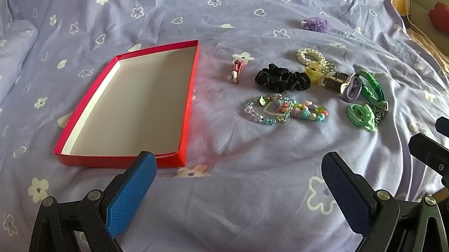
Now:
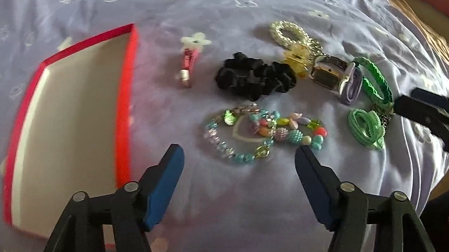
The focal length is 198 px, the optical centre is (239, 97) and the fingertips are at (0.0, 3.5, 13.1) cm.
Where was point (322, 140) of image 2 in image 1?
[324, 117]
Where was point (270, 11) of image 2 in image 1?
[299, 42]
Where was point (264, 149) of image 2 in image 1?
[283, 118]
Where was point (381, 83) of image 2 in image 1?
[376, 87]
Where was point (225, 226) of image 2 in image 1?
[251, 156]
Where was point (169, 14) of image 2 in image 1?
[224, 38]
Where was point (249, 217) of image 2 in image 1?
[269, 151]
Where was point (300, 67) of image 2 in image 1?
[315, 77]
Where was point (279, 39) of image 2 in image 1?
[302, 60]
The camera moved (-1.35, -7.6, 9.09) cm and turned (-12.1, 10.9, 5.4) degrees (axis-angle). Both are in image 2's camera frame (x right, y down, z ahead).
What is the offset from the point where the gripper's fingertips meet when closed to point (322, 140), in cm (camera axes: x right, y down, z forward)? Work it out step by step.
In image 1: (324, 117)
Lens distortion: small
Corrected for the turn = (324, 117) rotated by (12.1, -10.9, -5.4) degrees = (282, 69)
Parallax in y = 69 − 140 = -71 px
Pixels from centre = 69 − 97 = -28 px
Depth = (focal length × move down − pixels from centre × move ahead) / parallax = (198 × (-7.6) − (-28) × 9.09) / (-71) = (-1504.8 − (-254.52)) / (-71) = -1250.28 / (-71) = 17.6 cm
Right of the camera ≈ 8.0 cm
Down from the camera ≈ 4.1 cm
From the fingertips = (right, down, depth) − fingertips = (8.0, 4.1, 17.6) − (0.0, 3.5, 13.1) = (8.0, 0.6, 4.5) cm
Would closing now pinch that exact spot? no
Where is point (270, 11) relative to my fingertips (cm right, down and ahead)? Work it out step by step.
In image 1: (299, 42)
Lens distortion: too large to triangulate
Depth by eye ≈ 31.7 cm
Right of the camera ≈ 5.5 cm
Down from the camera ≈ -14.9 cm
From the fingertips = (right, down, depth) − fingertips = (5.5, -14.9, 31.7) − (0.0, 3.5, 13.1) = (5.5, -18.4, 18.6) cm
Would closing now pinch that exact spot? no
